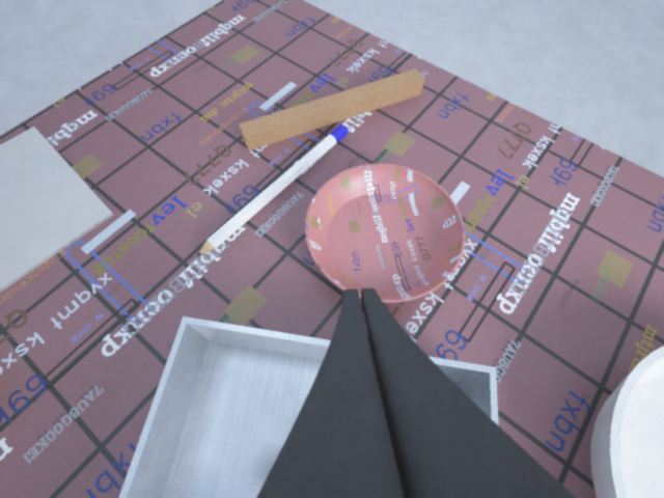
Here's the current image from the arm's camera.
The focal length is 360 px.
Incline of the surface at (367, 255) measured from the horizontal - 0 degrees
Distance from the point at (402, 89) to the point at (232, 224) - 6.4 inches
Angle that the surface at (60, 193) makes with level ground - 0 degrees
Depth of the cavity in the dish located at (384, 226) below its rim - 0.6 inches
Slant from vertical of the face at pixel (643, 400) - 90 degrees
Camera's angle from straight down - 27 degrees
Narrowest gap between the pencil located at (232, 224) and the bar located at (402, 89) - 0.3 inches
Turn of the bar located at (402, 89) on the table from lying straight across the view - 24 degrees
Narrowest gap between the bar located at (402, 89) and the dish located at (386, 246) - 2.3 inches
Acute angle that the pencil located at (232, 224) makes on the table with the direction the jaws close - 47 degrees
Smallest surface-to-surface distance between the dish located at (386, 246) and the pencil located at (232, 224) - 1.1 inches
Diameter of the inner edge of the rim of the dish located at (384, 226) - 3.5 inches
